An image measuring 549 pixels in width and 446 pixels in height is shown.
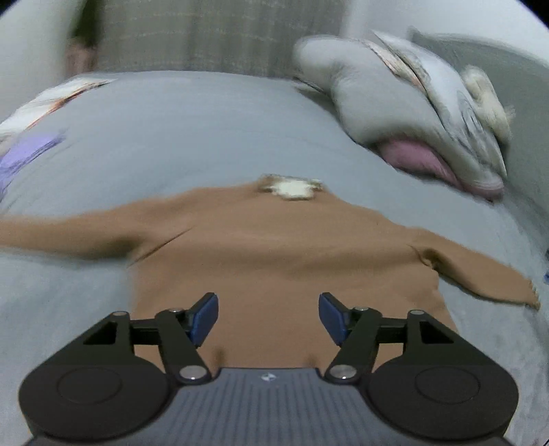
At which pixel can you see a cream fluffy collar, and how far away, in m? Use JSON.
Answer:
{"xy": [292, 187], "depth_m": 0.376}

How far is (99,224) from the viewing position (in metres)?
0.229

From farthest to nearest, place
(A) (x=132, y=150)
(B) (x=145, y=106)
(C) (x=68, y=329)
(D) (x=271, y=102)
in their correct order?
(D) (x=271, y=102) → (B) (x=145, y=106) → (A) (x=132, y=150) → (C) (x=68, y=329)

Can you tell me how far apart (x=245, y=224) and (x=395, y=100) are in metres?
0.565

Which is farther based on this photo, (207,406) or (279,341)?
(279,341)

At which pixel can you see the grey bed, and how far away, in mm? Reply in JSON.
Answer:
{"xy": [188, 130], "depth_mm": 503}

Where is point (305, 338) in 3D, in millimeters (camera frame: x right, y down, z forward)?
(30, 83, 194)

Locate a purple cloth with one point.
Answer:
[24,154]

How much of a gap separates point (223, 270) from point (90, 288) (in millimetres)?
137

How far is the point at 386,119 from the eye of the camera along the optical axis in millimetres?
557

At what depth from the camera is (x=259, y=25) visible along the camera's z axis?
167.4cm

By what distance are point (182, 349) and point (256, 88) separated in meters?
1.133

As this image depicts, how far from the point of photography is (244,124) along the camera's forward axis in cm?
58.1

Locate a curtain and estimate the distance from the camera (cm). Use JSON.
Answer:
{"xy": [222, 34], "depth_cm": 169.7}

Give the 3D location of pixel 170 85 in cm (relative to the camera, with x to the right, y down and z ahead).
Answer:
(-39.8, -61.4, 84.9)

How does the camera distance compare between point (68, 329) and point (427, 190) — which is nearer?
point (68, 329)

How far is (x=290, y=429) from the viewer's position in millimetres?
40

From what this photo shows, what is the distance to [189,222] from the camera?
0.900 feet

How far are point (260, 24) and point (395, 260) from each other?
7.722 ft

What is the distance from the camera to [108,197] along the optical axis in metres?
0.299

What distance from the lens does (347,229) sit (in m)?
0.329
